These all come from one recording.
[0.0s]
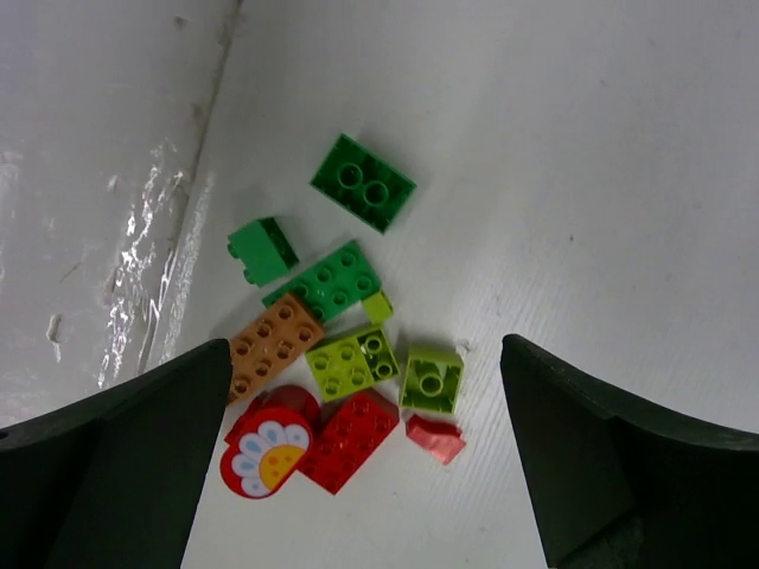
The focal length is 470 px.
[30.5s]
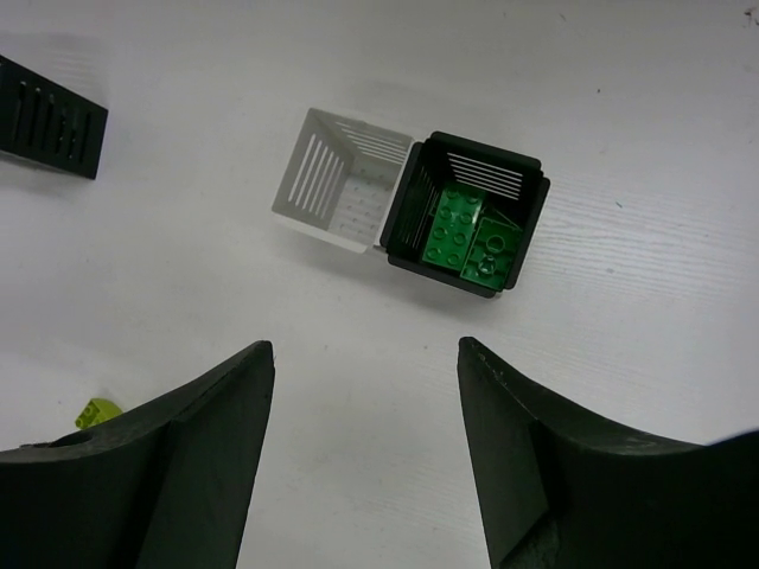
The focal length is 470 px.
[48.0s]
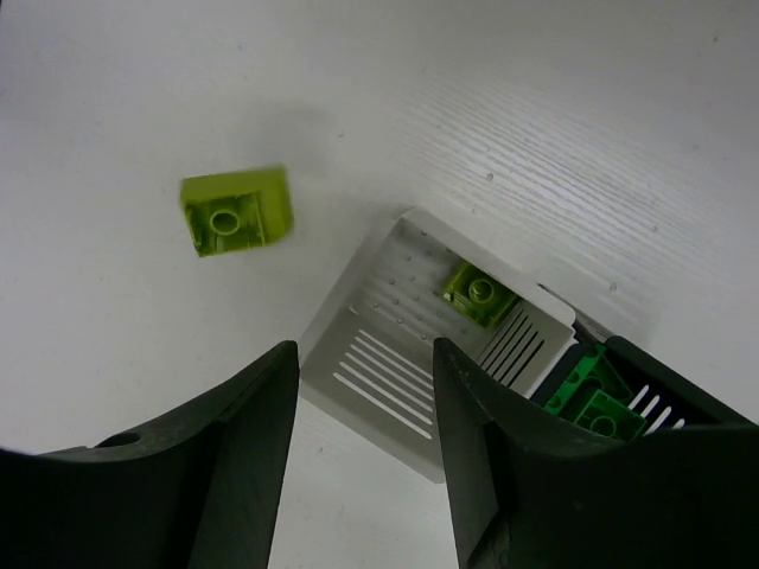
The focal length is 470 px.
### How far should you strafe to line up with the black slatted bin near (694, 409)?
Right by 11.8 centimeters

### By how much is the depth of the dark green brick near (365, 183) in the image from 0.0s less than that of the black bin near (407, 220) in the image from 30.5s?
6.5 centimeters

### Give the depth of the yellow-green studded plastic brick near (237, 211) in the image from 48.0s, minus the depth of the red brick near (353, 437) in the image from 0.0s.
-6.6 centimeters

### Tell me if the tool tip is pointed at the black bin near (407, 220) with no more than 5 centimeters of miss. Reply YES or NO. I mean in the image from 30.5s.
NO

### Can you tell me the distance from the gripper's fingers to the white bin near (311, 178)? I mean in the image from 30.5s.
Approx. 22.5 centimeters

